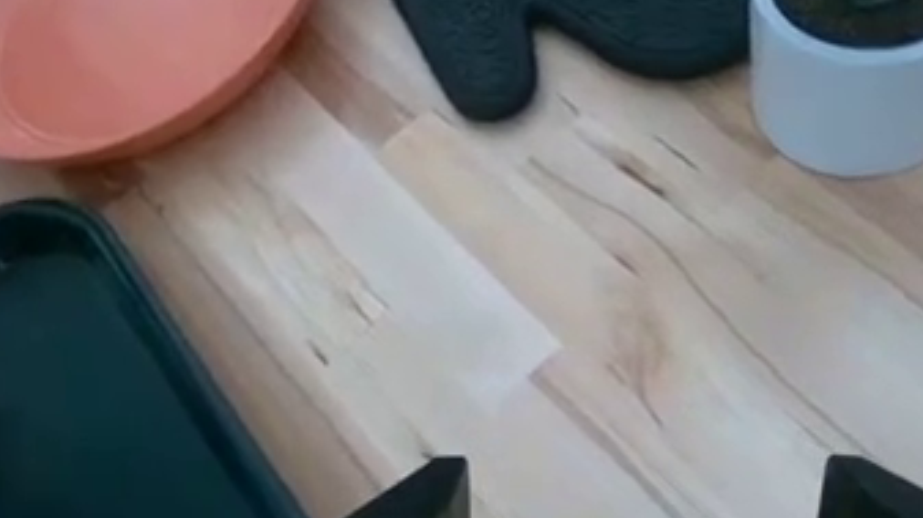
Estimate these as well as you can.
[request] If the goal is to get the pot near column 861, row 108 farther from the photo's vertical midline, should I tap its right or left side?
[reply] left
[request] Which border of the frame, left or right, lies nearest the pot near column 861, row 108?
[reply] right
